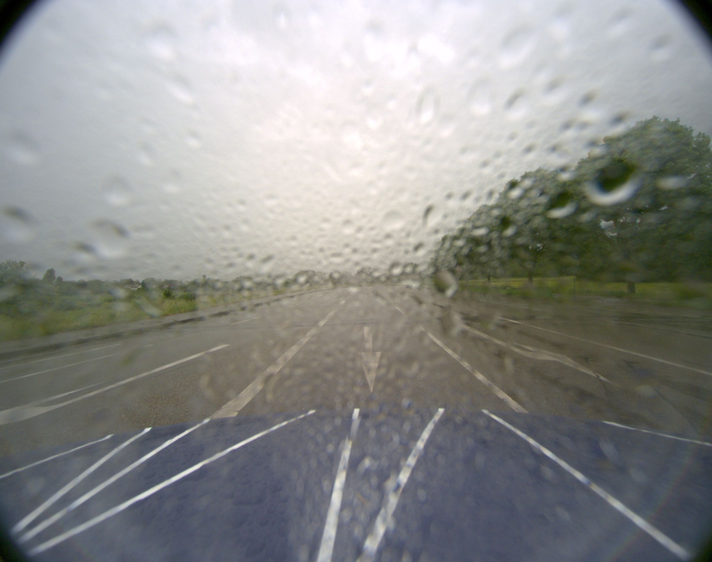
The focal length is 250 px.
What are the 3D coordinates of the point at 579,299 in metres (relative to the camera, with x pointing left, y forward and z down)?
(-14.33, 16.13, 1.02)

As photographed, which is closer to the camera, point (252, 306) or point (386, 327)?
point (386, 327)

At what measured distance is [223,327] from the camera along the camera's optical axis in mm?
10454

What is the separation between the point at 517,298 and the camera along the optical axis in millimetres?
19010

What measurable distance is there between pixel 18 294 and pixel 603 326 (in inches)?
1951

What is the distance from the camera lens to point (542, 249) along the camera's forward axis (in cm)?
2650

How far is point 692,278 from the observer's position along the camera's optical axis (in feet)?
118

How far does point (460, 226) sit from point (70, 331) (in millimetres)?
39824

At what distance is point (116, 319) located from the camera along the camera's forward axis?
465 inches

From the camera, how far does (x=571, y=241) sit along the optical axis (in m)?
22.1

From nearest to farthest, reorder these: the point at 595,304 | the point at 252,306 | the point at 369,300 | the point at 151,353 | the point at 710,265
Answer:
1. the point at 151,353
2. the point at 595,304
3. the point at 252,306
4. the point at 369,300
5. the point at 710,265

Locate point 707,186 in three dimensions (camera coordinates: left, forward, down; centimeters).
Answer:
(-1796, 1283, -499)

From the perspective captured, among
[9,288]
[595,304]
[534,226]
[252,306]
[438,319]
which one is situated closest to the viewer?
[438,319]

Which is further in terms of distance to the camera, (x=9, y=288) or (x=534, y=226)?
(x=9, y=288)

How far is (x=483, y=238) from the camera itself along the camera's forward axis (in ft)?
89.6

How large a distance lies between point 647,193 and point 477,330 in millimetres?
14826

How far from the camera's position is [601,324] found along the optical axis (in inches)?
328

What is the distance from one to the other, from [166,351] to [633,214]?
84.0ft

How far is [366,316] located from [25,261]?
1692 inches

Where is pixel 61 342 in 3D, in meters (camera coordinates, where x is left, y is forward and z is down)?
(9.67, 8.18, 1.93)

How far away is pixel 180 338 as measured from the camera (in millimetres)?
8715

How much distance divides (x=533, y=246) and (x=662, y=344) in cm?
2190

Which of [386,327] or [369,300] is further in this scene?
[369,300]
